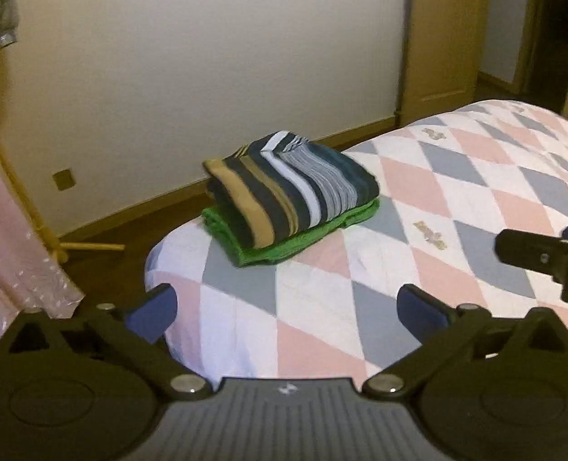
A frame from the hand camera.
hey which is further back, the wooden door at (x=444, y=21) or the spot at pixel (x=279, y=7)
the wooden door at (x=444, y=21)
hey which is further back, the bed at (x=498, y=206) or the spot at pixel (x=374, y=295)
the bed at (x=498, y=206)
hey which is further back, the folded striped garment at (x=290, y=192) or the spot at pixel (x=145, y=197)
the spot at pixel (x=145, y=197)
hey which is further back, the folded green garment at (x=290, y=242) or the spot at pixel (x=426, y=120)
the spot at pixel (x=426, y=120)
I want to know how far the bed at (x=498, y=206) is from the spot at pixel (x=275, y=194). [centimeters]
approximately 49.0 centimeters
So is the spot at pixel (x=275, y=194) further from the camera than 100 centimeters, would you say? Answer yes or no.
no
